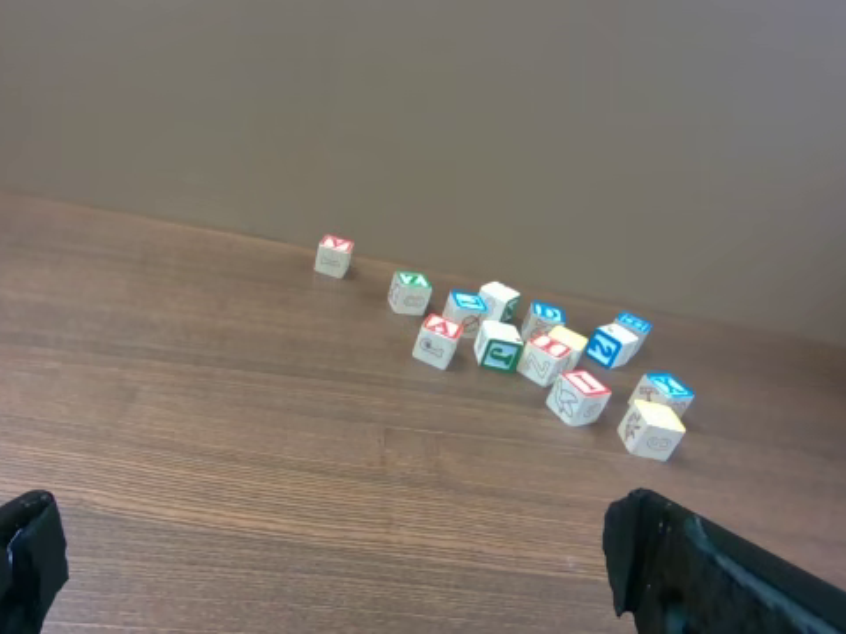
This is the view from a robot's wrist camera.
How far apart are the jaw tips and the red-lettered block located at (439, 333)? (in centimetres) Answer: 37.2 centimetres
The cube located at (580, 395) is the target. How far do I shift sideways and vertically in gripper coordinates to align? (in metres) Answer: 0.175 metres right, 0.167 metres down
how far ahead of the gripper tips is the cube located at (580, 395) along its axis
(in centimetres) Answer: 28.8 centimetres
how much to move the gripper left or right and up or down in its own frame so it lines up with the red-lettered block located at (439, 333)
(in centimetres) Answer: 7.4 centimetres right, 14.1 centimetres down
